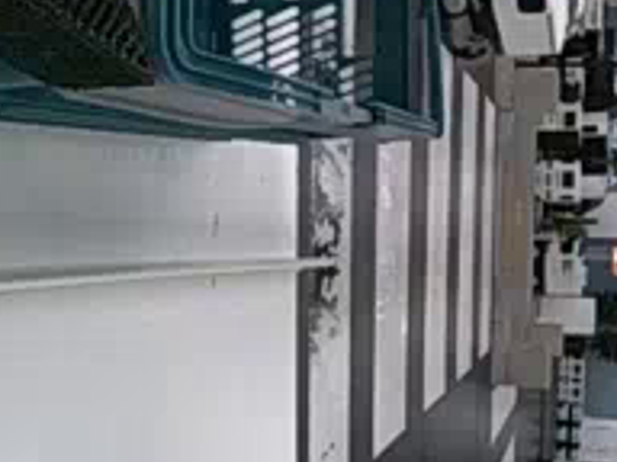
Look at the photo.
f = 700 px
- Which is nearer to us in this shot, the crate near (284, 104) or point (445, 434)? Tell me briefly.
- The crate near (284, 104) sits closer.
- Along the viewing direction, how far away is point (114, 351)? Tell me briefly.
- The depth is 0.42 m.
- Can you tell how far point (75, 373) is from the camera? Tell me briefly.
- 0.40 m.
